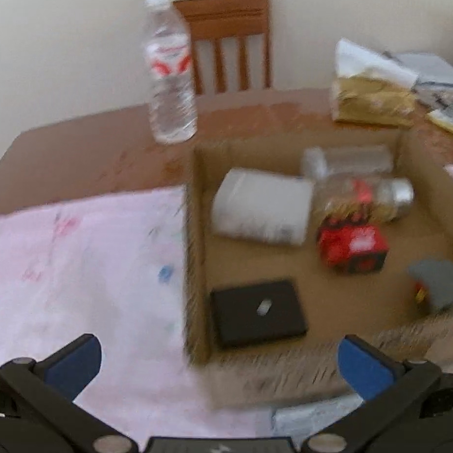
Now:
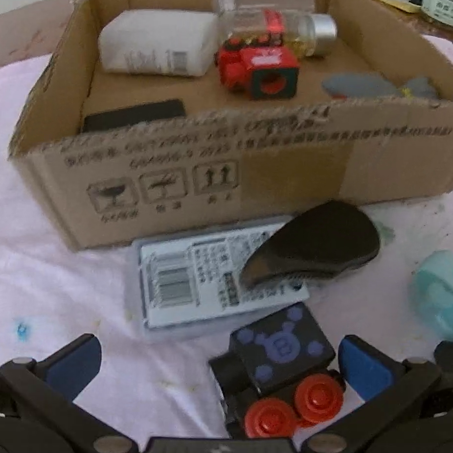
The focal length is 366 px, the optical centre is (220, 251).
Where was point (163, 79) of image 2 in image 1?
[268, 248]
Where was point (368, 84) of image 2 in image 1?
[442, 271]
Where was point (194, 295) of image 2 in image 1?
hidden
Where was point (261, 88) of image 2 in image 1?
[356, 267]
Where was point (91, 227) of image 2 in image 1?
[236, 401]
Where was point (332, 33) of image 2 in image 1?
[409, 199]
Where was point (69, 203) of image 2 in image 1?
[226, 390]
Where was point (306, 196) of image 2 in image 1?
hidden
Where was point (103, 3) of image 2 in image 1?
[204, 154]
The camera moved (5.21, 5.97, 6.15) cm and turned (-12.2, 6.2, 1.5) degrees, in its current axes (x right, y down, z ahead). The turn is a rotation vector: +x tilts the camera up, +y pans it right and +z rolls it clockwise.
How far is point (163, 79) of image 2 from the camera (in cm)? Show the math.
Same point in image 1: (268, 248)
Lens distortion: too large to triangulate
Depth ≈ 26.2 cm
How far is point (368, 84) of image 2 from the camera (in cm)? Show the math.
Same point in image 1: (442, 271)
Lens distortion: too large to triangulate
Depth ≈ 19.2 cm
